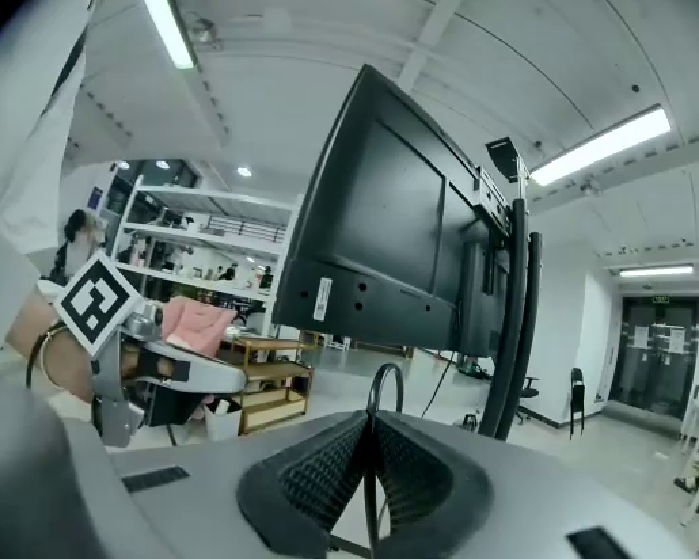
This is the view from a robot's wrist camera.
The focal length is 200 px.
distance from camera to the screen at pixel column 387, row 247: 369 millimetres
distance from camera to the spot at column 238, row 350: 1709 millimetres
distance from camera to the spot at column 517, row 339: 422 millimetres
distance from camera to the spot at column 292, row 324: 282 millimetres
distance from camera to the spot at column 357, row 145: 358 millimetres
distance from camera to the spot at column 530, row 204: 1973 millimetres
